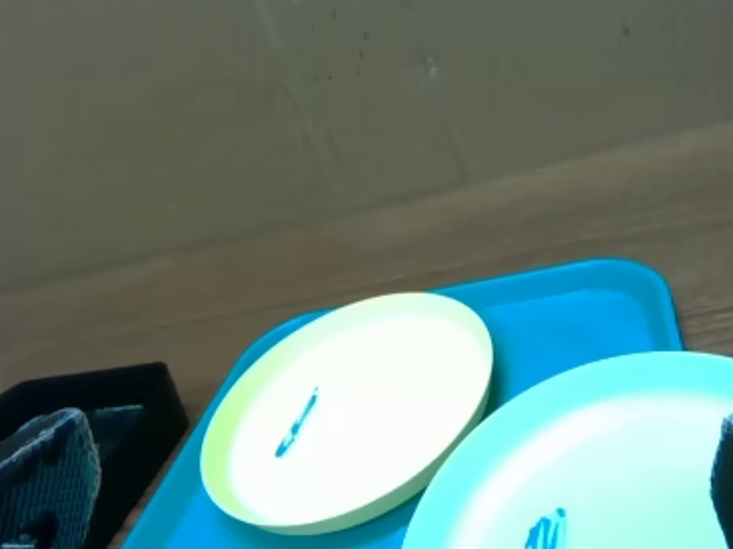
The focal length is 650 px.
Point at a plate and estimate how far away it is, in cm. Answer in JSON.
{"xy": [342, 418], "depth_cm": 38.9}
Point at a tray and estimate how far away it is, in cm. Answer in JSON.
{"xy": [578, 312], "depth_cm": 39.6}
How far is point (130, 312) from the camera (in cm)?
67.5
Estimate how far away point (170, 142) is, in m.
0.719
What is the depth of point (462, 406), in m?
0.354
